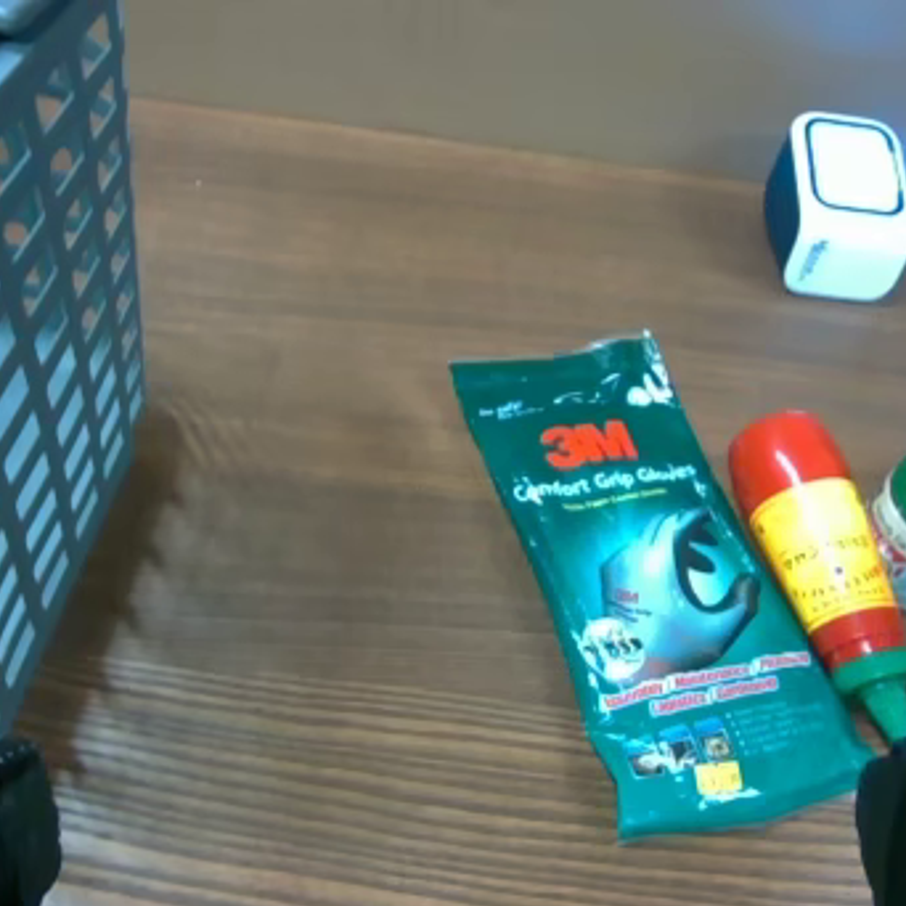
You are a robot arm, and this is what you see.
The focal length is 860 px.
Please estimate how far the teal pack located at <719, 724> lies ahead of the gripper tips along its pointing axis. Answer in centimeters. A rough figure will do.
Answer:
23 centimeters or so.
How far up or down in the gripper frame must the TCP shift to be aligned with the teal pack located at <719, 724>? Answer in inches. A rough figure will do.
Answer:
The gripper should go 8 inches down.
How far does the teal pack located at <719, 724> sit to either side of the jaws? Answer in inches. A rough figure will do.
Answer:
4 inches right, approximately.
